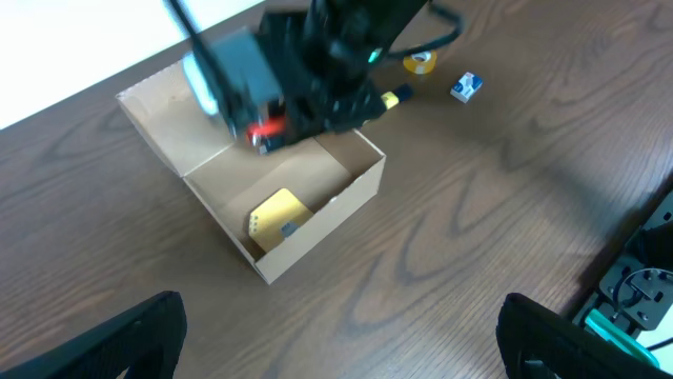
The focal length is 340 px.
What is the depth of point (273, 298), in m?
0.418
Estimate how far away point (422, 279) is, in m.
0.432
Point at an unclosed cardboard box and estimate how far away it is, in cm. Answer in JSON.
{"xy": [328, 168], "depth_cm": 50.3}
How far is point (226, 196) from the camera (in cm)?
48.0
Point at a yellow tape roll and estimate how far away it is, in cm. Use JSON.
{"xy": [419, 67], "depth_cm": 58.5}
